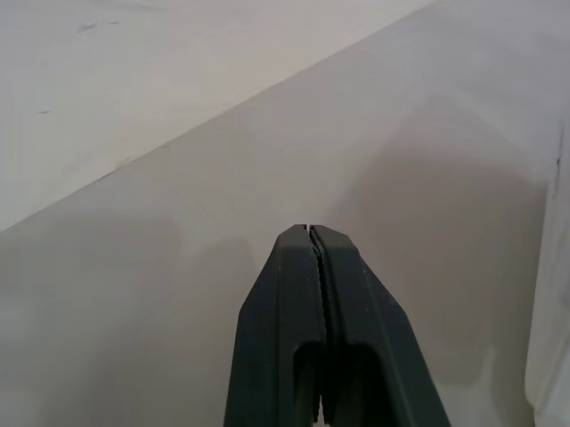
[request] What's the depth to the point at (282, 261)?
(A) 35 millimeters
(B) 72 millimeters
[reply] B
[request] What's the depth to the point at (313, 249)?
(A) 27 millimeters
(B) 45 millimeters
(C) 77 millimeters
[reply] C
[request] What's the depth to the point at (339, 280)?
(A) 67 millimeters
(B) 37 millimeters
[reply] A
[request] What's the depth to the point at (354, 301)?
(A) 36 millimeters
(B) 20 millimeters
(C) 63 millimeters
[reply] C
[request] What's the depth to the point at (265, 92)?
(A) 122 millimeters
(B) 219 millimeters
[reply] B
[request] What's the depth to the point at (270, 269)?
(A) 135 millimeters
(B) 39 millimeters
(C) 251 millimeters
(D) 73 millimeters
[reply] D
